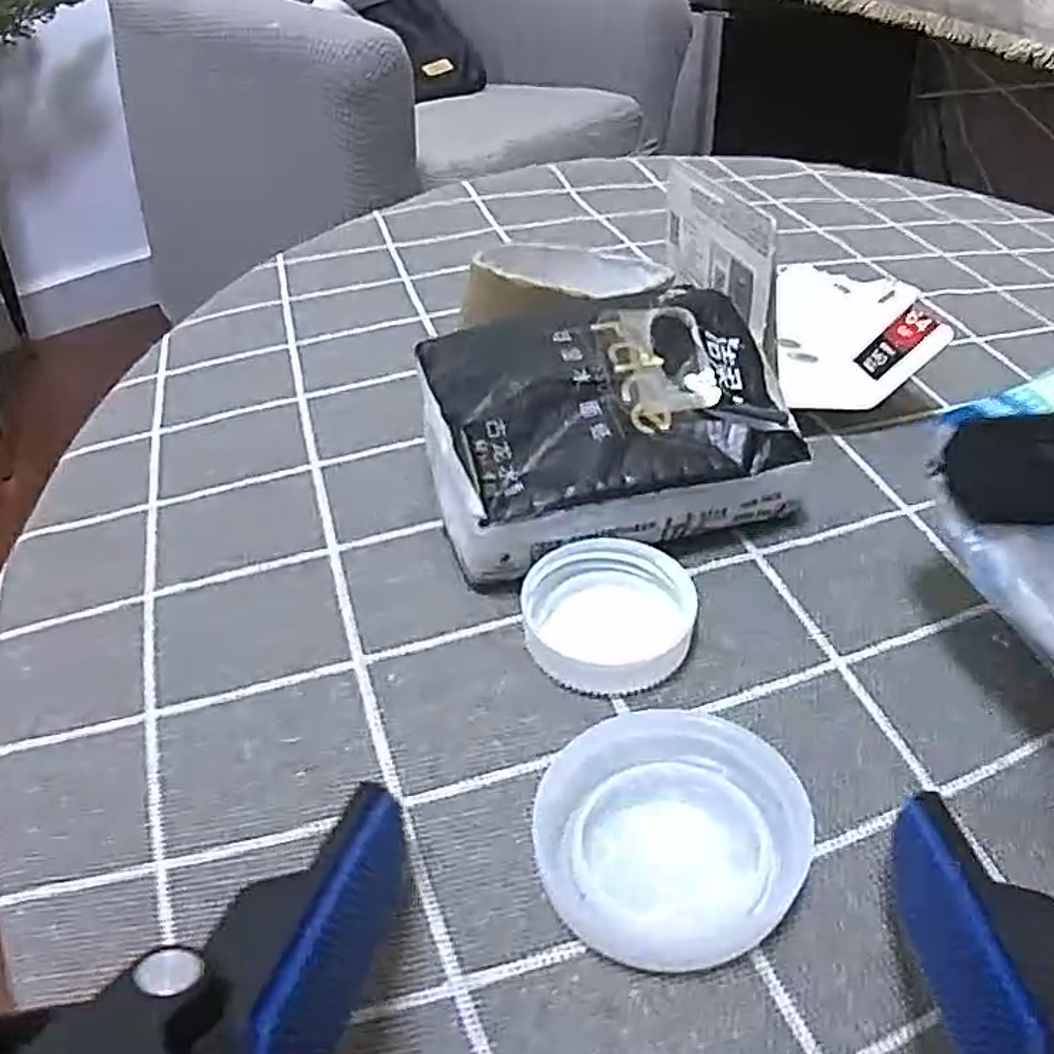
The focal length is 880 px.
1. From where this photo was taken, how far away is the white cap, in cm? A rough figure will do. Reply in plain English.
The distance between the lens and the white cap is 15 cm.
2. What distance separates the round checked desk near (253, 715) from the camera, in cm? A rough figure will do. Reply in plain English.
In this image, the depth of the round checked desk is roughly 14 cm.
3. Exceeds 3 cm in width: the black bag? Reply YES or NO.
YES
4. the white cap how wide
Measure in cm. A rough figure will do. Reply in plain English.
To grasp the white cap, the gripper must open about 3 cm.
5. If I'm looking through this camera, how far away is the grey armchair, in cm? A rough figure will do. Reply in plain English.
Seen from the camera, the grey armchair lies at a depth of 67 cm.
